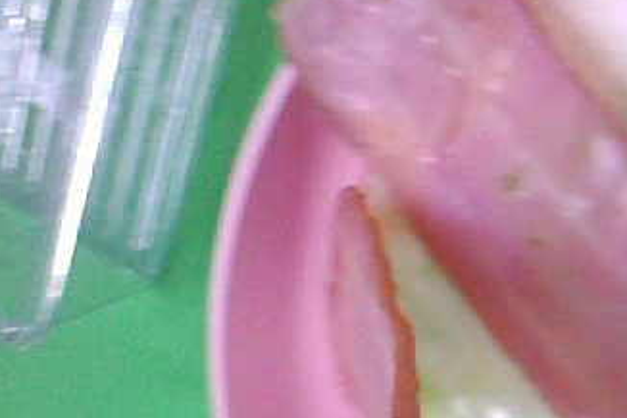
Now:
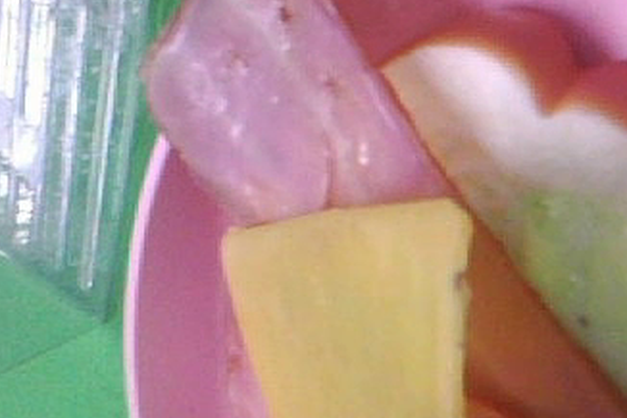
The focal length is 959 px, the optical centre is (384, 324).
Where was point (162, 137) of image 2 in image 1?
[287, 72]
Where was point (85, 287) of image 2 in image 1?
[141, 248]
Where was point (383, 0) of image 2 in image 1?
out of view
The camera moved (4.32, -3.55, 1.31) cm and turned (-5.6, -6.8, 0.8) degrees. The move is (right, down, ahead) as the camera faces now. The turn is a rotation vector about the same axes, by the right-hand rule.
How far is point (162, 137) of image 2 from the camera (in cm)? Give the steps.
Same point in image 1: (287, 72)
Lens distortion: small
With the camera's turn undone = (287, 72) rotated by (5.6, 6.8, -0.8) degrees = (396, -29)
Parallax in x = 396 - 162 = 234 px
Pixels from centre = 396 - 384 = 12 px
Depth = (focal length · move right - pixels from centre · move ahead) / parallax = (959 · 4.32 - 12 · 1.31) / 234 = (4142.88 - 15.72) / 234 = 4127.16 / 234 = 17.6 cm
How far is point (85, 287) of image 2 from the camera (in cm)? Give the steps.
Same point in image 1: (141, 248)
Lens distortion: small
With the camera's turn undone = (141, 248) rotated by (5.6, 6.8, -0.8) degrees = (255, 158)
Parallax in x = 255 - 85 = 170 px
Pixels from centre = 255 - 384 = -129 px
Depth = (focal length · move right - pixels from centre · move ahead) / parallax = (959 · 4.32 - (-129) · 1.31) / 170 = (4142.88 - (-168.99)) / 170 = 4311.87 / 170 = 25.4 cm
